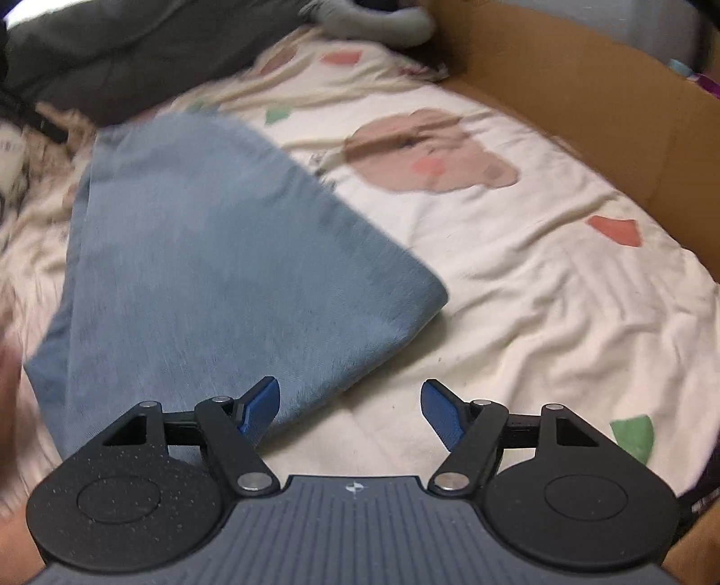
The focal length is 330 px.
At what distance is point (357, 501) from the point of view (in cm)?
5.1

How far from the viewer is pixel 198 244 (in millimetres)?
260

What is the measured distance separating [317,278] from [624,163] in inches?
18.69

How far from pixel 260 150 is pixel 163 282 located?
7.53 inches

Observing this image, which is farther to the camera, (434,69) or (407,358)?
(434,69)

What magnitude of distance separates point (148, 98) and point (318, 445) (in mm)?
829

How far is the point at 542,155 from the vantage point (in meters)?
0.361

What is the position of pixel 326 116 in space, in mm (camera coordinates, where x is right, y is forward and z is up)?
(-42, 431, 270)

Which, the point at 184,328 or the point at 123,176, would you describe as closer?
the point at 184,328

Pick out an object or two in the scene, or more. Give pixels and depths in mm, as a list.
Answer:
- sheet (517, 293): 234 mm

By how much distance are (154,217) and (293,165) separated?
15.1cm

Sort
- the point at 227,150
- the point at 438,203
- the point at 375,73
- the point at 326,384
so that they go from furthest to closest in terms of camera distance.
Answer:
1. the point at 375,73
2. the point at 227,150
3. the point at 438,203
4. the point at 326,384

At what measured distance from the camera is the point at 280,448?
0.176 m

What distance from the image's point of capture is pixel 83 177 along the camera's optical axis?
0.335 m

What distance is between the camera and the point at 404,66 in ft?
1.806

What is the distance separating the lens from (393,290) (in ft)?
0.706

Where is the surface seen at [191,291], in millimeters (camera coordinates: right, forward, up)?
(-124, 231, 8)

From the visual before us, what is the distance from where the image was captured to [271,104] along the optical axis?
47.7 cm
